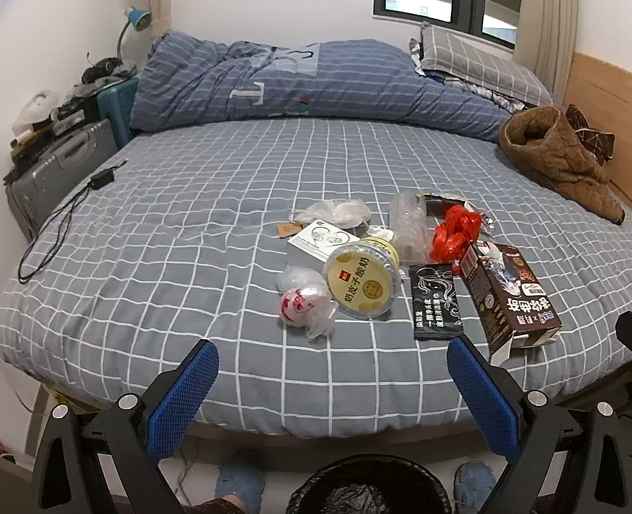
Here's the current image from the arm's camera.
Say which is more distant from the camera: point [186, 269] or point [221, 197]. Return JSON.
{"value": "point [221, 197]"}
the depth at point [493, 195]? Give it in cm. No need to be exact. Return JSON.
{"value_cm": 55}
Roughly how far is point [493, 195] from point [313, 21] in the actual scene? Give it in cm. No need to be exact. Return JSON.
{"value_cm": 109}
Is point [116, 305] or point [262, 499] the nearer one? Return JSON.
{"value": "point [116, 305]"}
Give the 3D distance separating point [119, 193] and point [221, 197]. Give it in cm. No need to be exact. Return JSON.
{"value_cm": 31}
